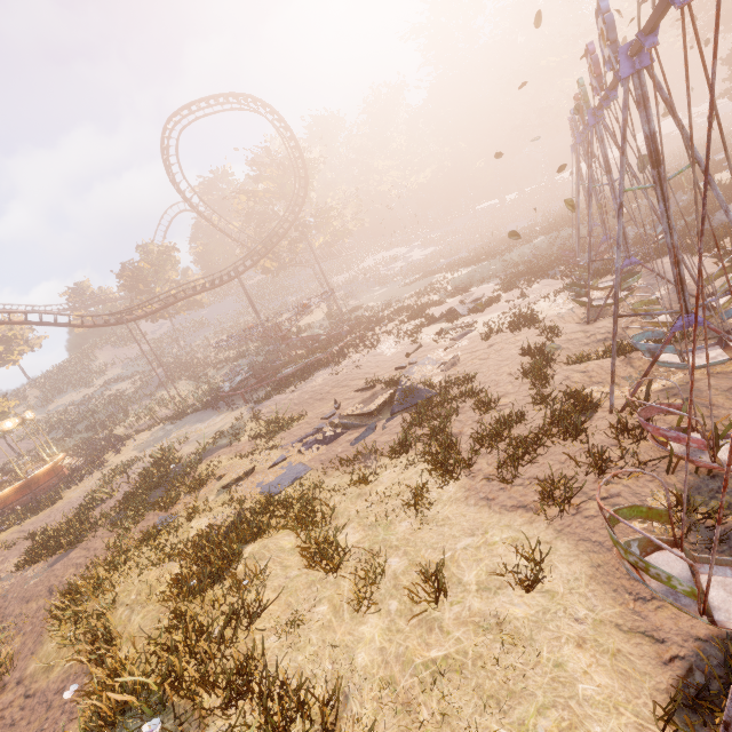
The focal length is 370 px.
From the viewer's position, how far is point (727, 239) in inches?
563

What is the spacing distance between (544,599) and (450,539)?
1.85m

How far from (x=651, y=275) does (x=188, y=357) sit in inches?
2105

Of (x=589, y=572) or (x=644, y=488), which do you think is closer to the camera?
(x=589, y=572)

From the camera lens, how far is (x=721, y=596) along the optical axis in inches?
160

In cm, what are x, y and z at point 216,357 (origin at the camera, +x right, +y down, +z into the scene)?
(-1935, -111, 4744)

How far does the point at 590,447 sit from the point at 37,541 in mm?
19686

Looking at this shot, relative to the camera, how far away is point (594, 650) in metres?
4.20

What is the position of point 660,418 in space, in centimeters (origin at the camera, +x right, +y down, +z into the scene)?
(552, 97, 686)

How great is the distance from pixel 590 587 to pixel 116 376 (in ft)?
212

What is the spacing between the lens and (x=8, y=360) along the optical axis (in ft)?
156

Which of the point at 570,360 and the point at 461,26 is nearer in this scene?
the point at 570,360

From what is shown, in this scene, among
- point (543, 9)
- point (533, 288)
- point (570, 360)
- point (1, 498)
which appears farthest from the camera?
point (543, 9)

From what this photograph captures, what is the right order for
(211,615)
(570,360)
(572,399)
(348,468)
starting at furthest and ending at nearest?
(570,360)
(348,468)
(572,399)
(211,615)

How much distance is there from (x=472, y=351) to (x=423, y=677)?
11.9m

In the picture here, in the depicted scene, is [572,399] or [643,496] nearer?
[643,496]

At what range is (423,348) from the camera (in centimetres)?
1848

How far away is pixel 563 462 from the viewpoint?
702cm

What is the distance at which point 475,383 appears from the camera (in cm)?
1135

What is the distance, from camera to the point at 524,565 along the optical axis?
5301 mm

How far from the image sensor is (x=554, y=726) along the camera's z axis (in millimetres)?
3641

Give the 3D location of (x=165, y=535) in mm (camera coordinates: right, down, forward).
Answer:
(-5553, 4699, 10125)

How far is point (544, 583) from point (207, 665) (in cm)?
487
